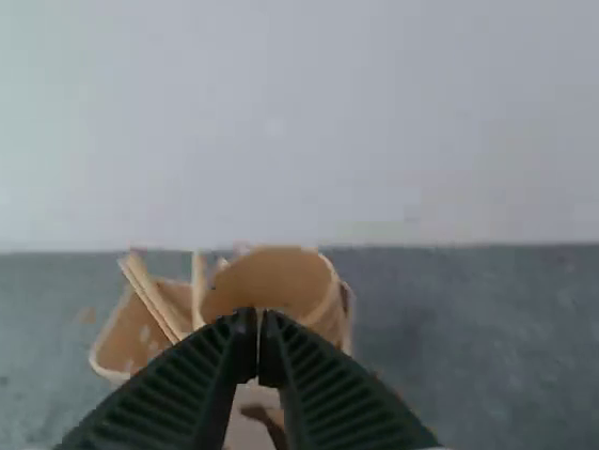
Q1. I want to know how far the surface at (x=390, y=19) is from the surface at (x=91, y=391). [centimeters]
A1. about 44.2 centimeters

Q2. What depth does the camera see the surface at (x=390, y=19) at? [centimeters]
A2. about 42.5 centimeters

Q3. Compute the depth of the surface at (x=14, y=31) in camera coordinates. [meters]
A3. about 0.470 meters

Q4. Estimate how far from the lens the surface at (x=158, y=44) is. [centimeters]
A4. about 46.4 centimeters

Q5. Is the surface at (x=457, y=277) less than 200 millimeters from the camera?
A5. no

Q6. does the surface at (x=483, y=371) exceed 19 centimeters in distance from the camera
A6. yes

